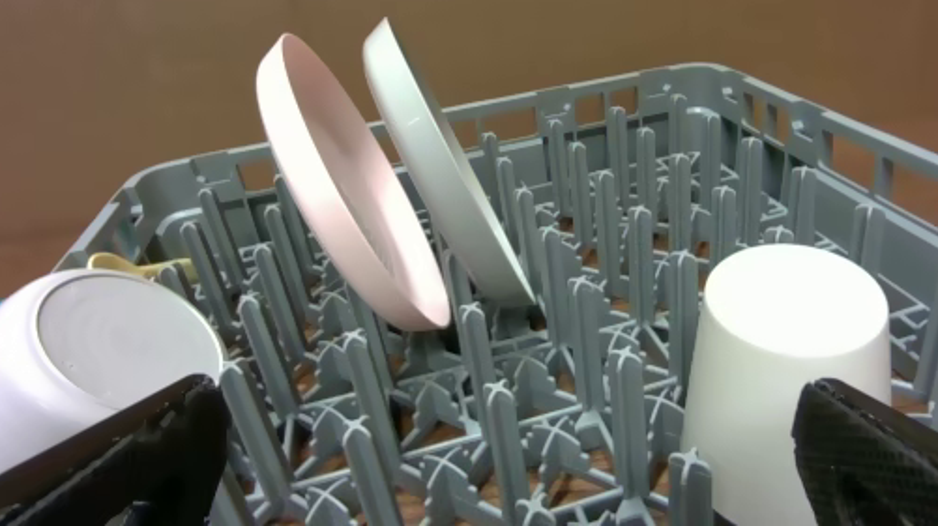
(1) I need to line up with the grey rack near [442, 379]. How far sideways? (Unit: cm)
Solution: left 3.8 cm
(2) What lateral offset separates the white cup near [796, 309] from the gripper's fingertips? (Unit: cm)
Solution: right 9.3 cm
(3) Is the target, the white plate near [416, 124], left or right of where the fingers are?
Solution: left
(4) What's the remaining forward stroke to the white plate near [416, 124]? (Unit: cm)
Solution: roughly 18.4 cm
